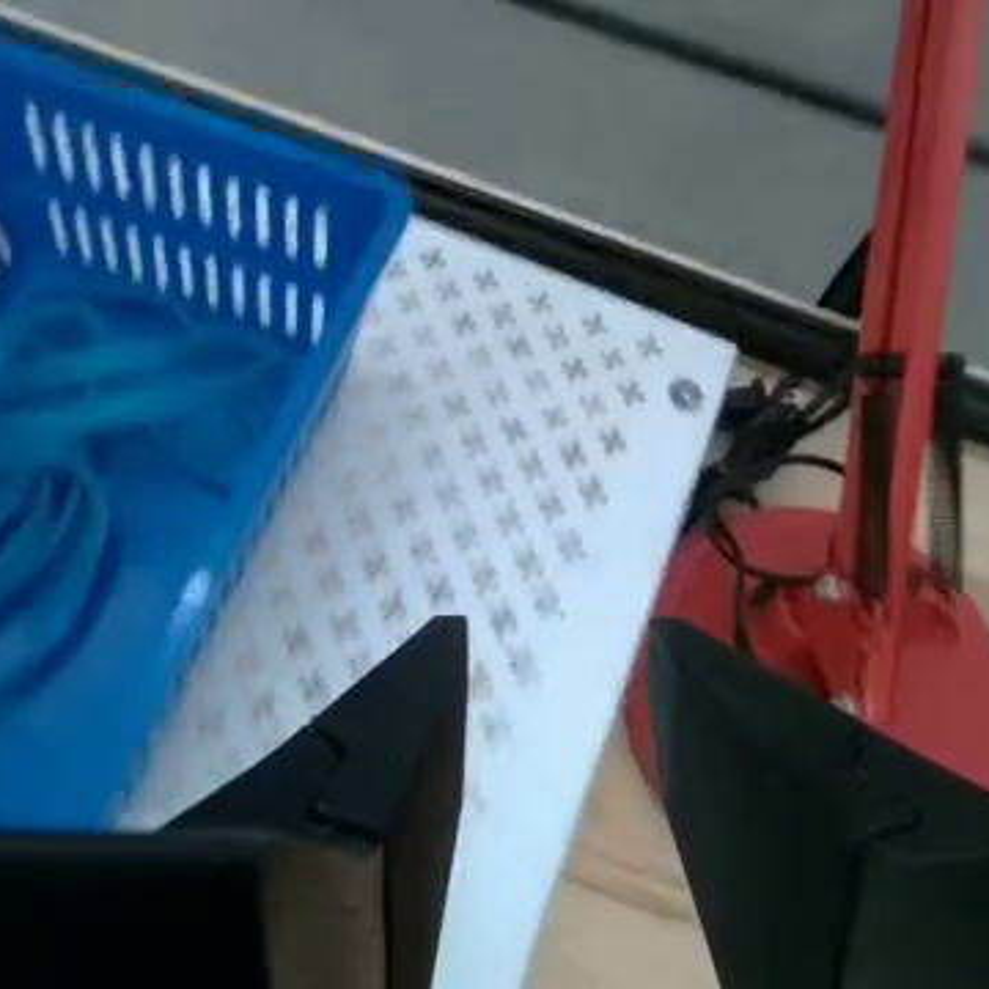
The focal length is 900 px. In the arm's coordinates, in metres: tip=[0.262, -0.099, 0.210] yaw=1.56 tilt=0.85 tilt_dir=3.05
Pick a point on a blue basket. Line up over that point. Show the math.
Blue basket: pixel (12, 179)
Going straight down, the gripper lands at: (482, 787)
Gap right in the image ≈ -0.119 m
Gap up in the image ≈ 0.135 m
Image right, in the arm's axes = (cos(yaw), sin(yaw)) = (cos(1.56), sin(1.56)) = (0.011, 1.000)
Image up, in the arm's axes = (-sin(yaw), cos(yaw)) = (-1.000, 0.011)
Move = gap right * image right + gap up * image up = -0.119 * (0.011, 1.000) + 0.135 * (-1.000, 0.011) = (-0.136, -0.118) m
Goal = tip + move = (0.262, -0.099) + (-0.136, -0.118) = (0.126, -0.217) m
Distance to move = sqrt((-0.136)^2 + (-0.118)^2) = 0.180 m
Lined up to begin with (within 0.02 m)? 0.180 >= 0.02, so no
